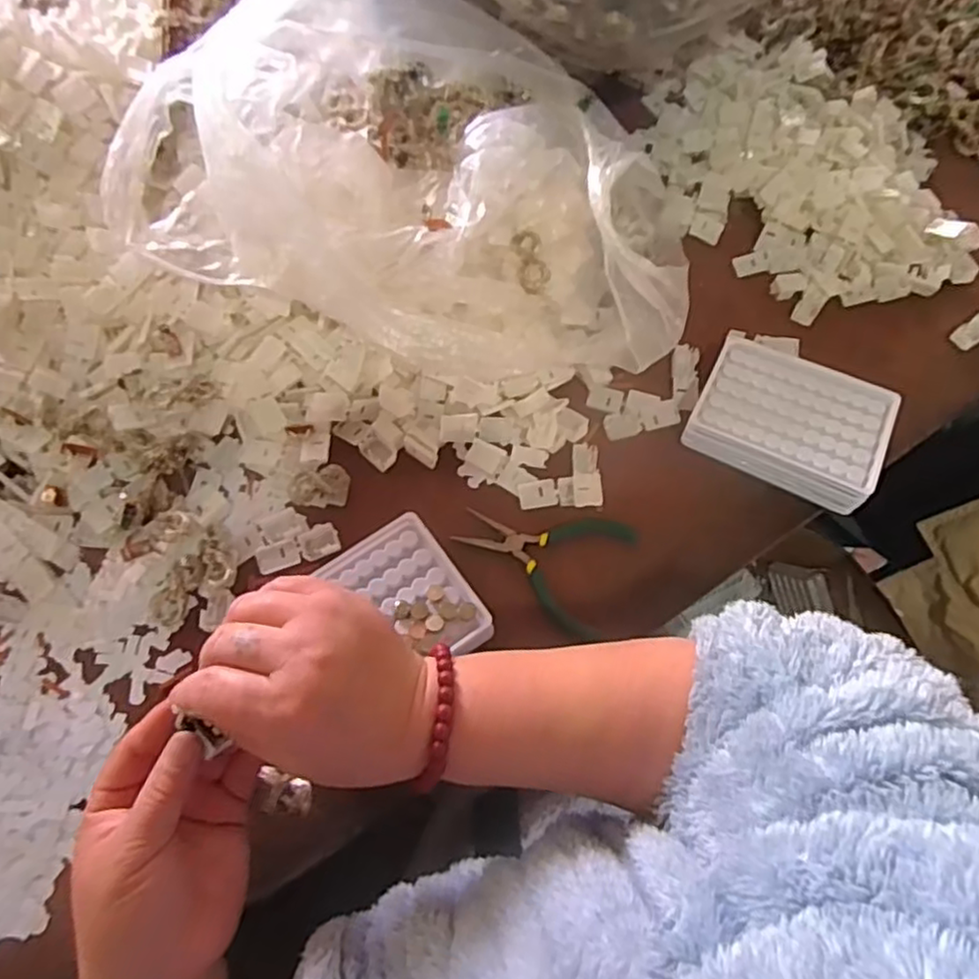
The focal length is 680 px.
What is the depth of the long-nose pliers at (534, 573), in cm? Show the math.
Edges: (467, 510), (601, 640)
Physical span parallel to the image plane ≈ 13.0 cm
Apparent span = √((601 − 467)² + (640 − 510)²) = 187 px
Distance = focal length × physical span / apparent span = 680 × 13.0 / 187 = 47.3 cm
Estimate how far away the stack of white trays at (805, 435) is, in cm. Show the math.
Edges: (703, 388), (885, 460)
Physical span parallel to the image plane ≈ 14.5 cm
Apparent span = √((885 − 703)² + (460 − 388)²) = 196 px
Distance = focal length × physical span / apparent span = 680 × 14.5 / 196 = 50.3 cm
